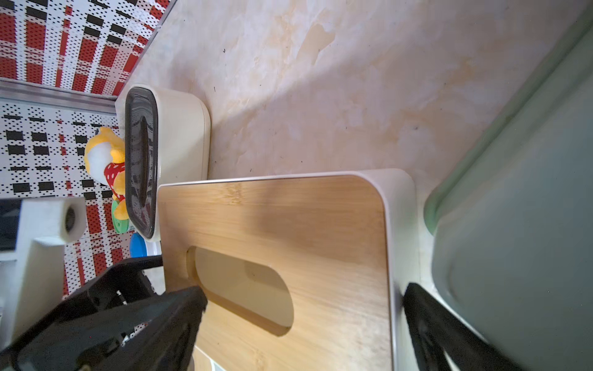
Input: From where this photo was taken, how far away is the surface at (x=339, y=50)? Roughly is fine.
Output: roughly 19 centimetres
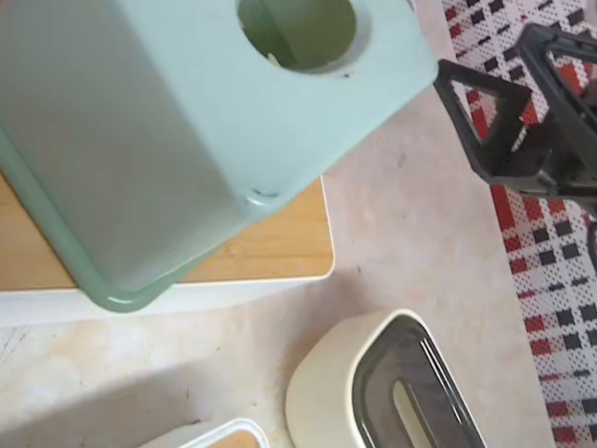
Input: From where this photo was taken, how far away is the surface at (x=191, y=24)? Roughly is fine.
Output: roughly 17 centimetres
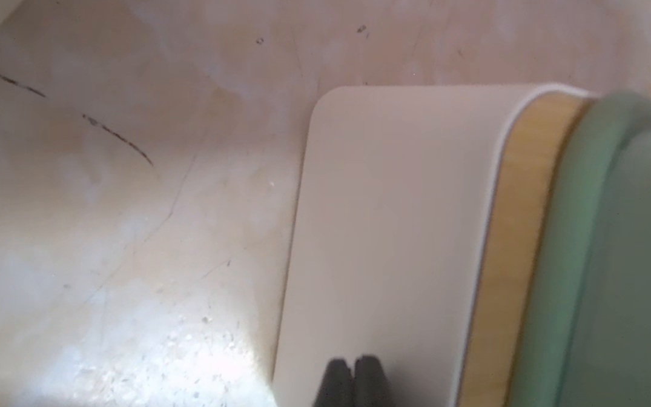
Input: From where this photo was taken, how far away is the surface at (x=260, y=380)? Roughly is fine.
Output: roughly 17 centimetres
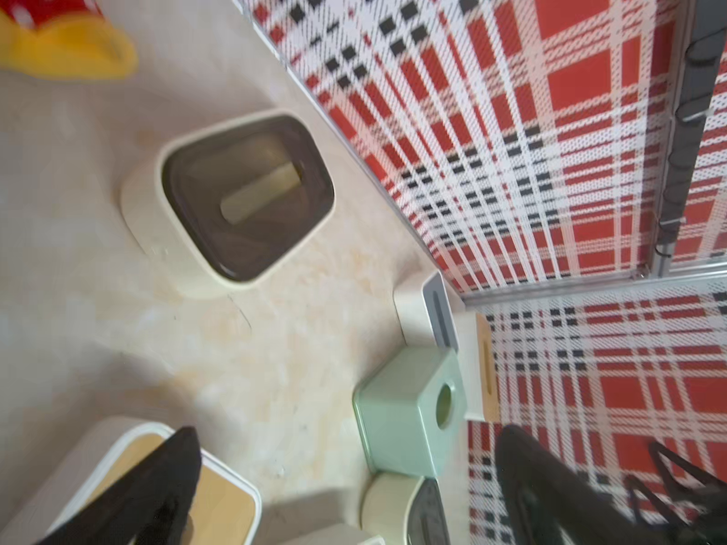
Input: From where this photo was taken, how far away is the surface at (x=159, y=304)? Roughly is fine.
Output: roughly 25 centimetres
